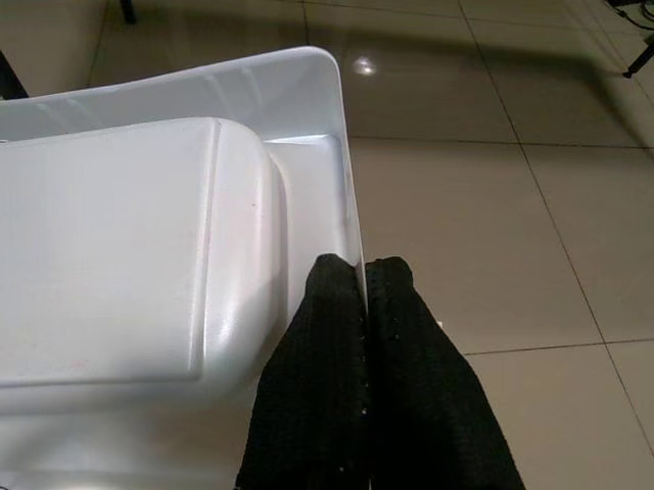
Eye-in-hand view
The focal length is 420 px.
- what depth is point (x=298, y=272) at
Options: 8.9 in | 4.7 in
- 4.7 in
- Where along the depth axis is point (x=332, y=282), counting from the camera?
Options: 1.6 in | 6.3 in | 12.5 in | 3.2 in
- 3.2 in
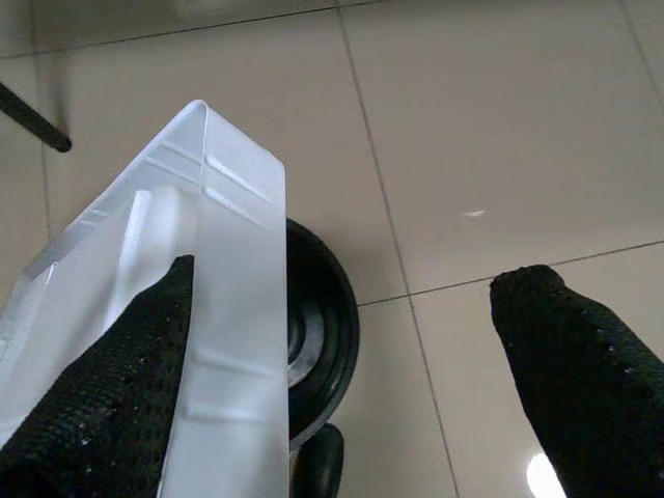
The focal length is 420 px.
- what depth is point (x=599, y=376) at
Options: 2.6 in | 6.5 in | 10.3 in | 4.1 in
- 2.6 in
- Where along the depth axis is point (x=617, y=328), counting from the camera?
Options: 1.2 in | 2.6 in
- 2.6 in
